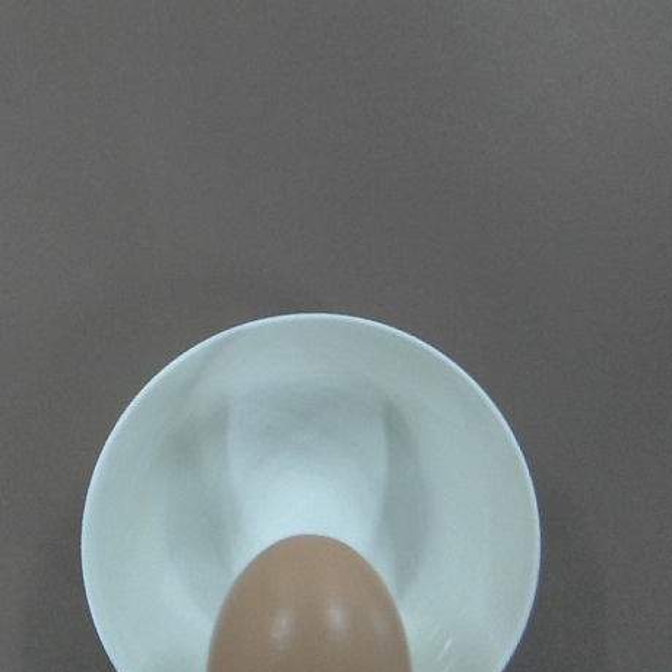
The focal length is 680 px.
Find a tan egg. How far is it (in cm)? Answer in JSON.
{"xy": [310, 627], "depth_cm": 14.3}
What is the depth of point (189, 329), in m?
0.226
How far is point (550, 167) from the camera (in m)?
0.235
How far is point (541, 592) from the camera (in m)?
0.224
